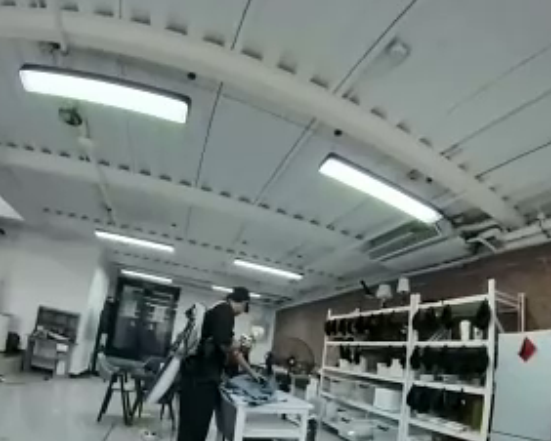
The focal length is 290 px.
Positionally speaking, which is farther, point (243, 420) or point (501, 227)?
point (501, 227)

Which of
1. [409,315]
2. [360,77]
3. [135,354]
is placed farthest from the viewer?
[135,354]

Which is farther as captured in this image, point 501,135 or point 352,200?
point 352,200

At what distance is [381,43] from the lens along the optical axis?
163.9cm

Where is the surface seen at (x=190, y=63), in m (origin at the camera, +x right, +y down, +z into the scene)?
(-0.510, -0.961, 1.774)

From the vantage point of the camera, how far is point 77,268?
4509 mm

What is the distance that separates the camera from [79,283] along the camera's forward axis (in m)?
4.437

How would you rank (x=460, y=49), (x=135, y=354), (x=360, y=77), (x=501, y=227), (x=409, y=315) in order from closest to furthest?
(x=460, y=49) < (x=360, y=77) < (x=501, y=227) < (x=409, y=315) < (x=135, y=354)

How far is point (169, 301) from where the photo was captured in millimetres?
4738

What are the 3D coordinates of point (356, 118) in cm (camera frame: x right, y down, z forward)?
(54.5, -73.1, 205.5)

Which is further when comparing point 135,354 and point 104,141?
point 135,354

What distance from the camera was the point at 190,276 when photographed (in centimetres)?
485.5

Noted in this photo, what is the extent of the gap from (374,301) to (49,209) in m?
5.476

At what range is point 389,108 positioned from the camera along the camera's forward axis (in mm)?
2062

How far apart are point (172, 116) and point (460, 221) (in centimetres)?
304.0

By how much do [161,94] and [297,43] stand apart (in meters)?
0.861

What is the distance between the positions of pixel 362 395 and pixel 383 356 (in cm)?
63.0

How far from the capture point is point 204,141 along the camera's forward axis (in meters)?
2.776

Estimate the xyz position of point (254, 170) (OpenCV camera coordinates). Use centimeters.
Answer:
(-20.9, -50.8, 309.5)

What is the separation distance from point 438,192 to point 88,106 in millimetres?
3306

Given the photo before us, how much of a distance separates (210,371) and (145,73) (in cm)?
224.1

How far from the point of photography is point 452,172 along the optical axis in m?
2.311

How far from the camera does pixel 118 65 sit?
2033 millimetres
